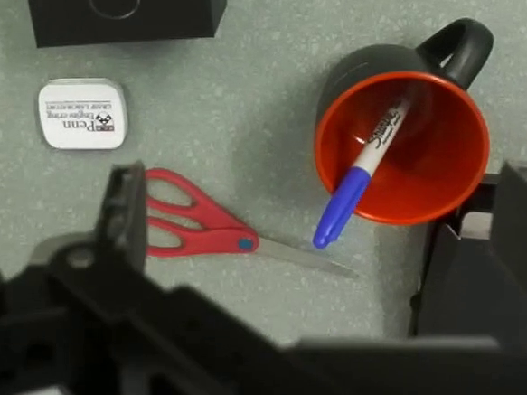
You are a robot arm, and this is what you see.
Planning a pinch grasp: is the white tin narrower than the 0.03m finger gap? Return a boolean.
False

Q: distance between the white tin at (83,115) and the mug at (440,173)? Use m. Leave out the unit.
0.233

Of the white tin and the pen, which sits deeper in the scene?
white tin

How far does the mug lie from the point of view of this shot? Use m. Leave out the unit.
0.383

